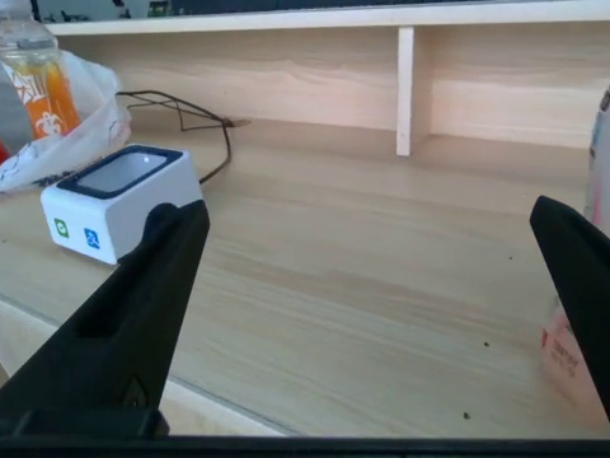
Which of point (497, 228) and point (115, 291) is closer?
point (115, 291)

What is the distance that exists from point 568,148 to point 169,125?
65.6 cm

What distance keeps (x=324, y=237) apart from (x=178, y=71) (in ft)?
2.009

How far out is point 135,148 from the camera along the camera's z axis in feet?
1.529

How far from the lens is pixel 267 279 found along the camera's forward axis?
1.089 ft

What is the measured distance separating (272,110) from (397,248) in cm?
48.7

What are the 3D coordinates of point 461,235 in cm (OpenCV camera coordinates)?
(13.6, 0.6, 34.6)

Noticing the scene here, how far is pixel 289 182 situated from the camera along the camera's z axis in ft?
1.651

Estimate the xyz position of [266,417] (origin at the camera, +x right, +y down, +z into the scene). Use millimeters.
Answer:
(-20, 100, 222)

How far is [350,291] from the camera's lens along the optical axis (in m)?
0.304

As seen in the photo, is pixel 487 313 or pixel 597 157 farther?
pixel 487 313

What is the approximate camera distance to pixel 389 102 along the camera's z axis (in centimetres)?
61.5

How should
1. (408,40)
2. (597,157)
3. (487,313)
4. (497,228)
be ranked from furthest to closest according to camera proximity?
(408,40)
(497,228)
(487,313)
(597,157)

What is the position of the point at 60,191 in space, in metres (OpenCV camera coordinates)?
(-0.224, -0.035, 0.403)

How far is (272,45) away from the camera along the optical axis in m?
0.694

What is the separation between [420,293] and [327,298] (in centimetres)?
6.7

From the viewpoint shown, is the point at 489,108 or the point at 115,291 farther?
the point at 489,108

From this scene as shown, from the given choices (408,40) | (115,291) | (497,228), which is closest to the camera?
(115,291)

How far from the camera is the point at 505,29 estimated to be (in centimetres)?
49.6

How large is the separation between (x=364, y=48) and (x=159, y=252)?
0.585m

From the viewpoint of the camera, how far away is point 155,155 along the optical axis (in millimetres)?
443

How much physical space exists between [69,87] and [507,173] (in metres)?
0.613

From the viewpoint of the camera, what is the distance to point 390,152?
1.800 ft
